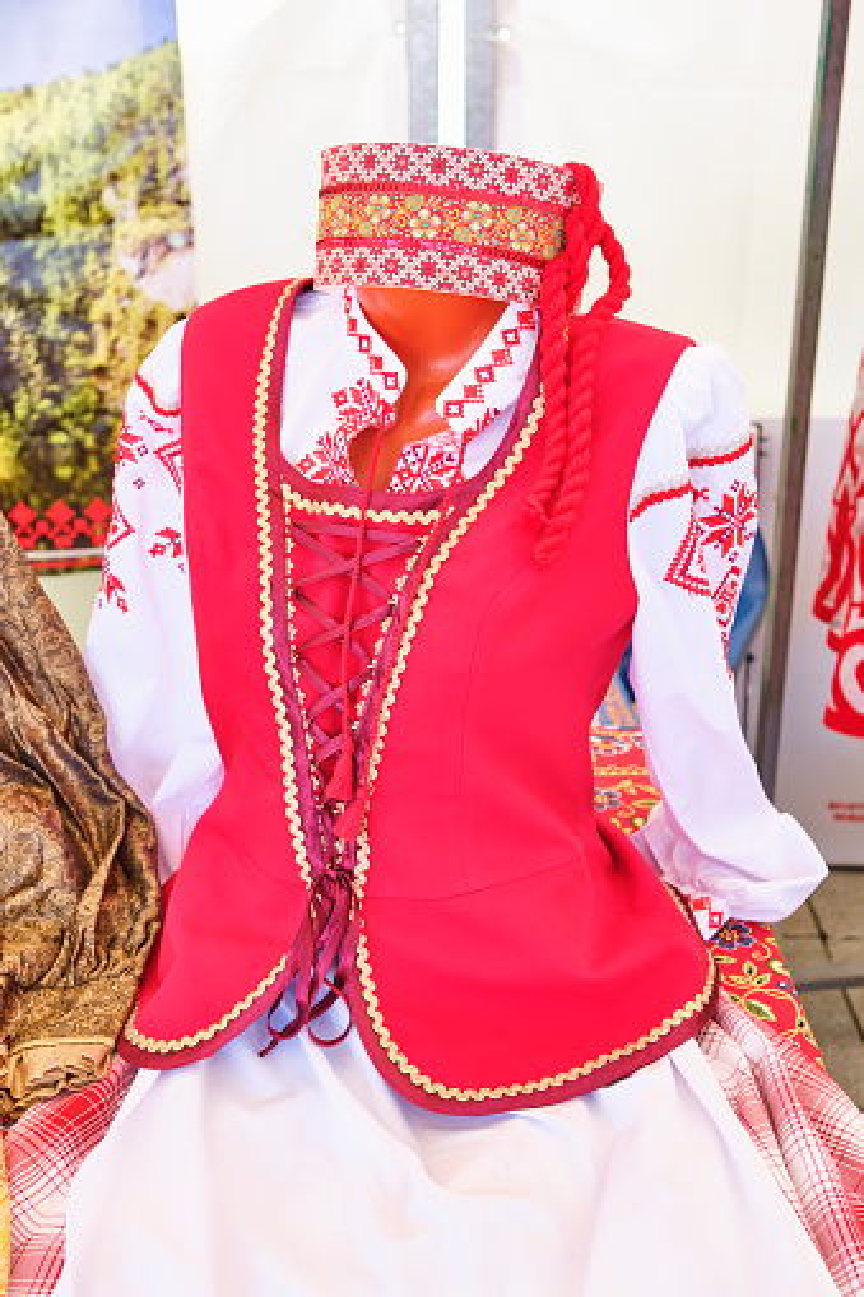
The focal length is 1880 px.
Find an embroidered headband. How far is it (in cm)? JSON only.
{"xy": [439, 220], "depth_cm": 122.5}
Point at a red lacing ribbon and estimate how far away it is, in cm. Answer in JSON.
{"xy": [355, 793], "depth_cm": 127.5}
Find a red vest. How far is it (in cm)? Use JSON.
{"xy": [449, 760], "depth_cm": 127.0}
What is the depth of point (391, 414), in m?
1.281
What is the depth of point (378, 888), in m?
1.279
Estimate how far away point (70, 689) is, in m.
1.439
